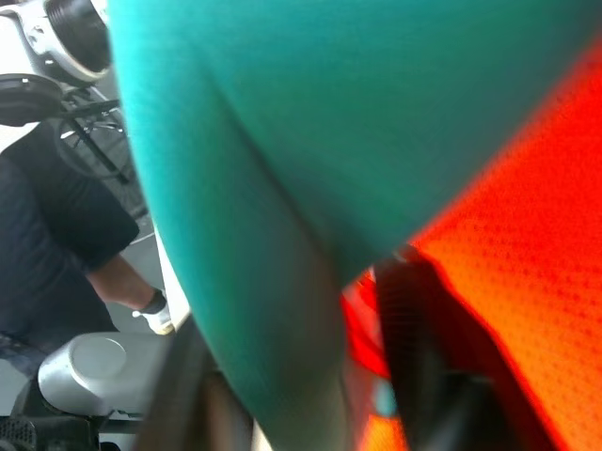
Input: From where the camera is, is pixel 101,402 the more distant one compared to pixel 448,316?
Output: yes
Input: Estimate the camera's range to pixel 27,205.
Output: ~23.1in
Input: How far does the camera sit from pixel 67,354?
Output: ~13.8in
